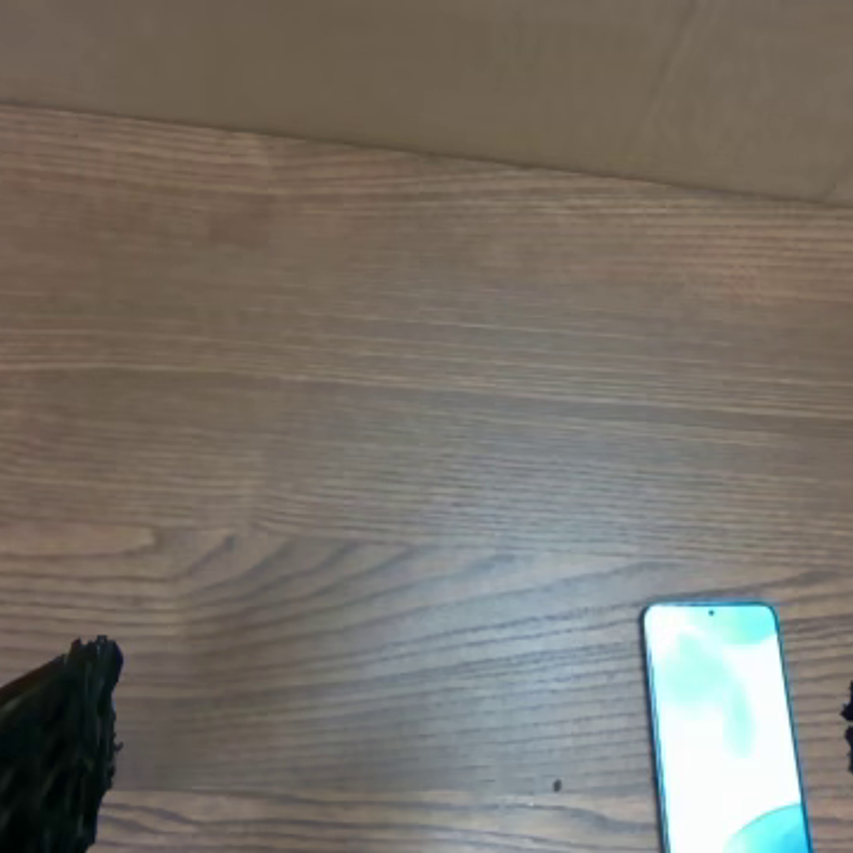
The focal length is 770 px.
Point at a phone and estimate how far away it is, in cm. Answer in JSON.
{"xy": [719, 688], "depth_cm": 40.2}
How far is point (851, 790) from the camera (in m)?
0.40
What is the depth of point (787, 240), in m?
0.52
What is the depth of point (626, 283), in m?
0.49
